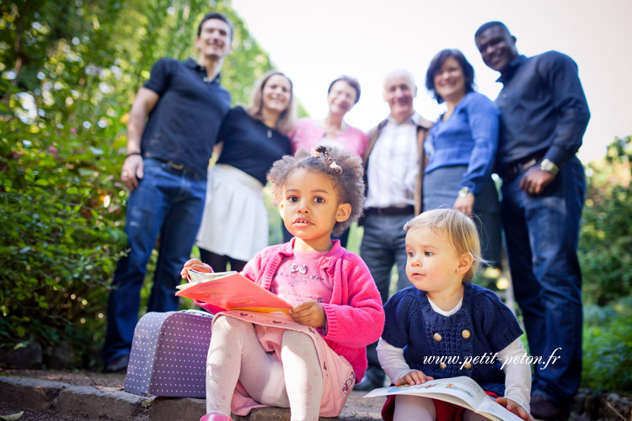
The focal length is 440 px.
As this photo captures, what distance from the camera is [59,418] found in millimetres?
1776

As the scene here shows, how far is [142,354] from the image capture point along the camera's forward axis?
1619 millimetres

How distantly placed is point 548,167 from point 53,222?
8.94 feet

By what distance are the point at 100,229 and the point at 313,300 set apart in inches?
66.0

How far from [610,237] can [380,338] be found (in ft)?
19.8

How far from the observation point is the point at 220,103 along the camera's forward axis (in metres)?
3.18

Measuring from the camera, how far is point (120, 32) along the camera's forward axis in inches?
287

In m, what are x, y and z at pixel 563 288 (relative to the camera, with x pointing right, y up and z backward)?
(1.31, -0.41, -2.32)

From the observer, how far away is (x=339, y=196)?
6.15ft

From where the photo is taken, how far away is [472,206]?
2.47 meters

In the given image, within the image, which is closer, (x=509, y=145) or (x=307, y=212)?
(x=307, y=212)

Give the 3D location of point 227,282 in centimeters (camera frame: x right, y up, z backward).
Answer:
(-27, -22, -132)

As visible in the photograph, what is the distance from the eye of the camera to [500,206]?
107 inches

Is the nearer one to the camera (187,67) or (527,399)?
(527,399)

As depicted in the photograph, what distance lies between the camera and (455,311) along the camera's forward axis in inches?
65.6

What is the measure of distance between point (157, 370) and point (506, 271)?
953 cm

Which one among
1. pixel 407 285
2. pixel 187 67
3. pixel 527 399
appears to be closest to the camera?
pixel 527 399

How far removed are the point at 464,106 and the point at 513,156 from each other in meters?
0.43

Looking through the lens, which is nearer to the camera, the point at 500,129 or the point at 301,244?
the point at 301,244

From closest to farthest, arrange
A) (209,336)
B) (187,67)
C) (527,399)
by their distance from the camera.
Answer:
(527,399) → (209,336) → (187,67)

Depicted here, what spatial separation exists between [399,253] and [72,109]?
275 centimetres

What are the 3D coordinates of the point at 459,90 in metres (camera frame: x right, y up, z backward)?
(0.96, 0.80, -2.92)

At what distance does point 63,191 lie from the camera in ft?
8.90
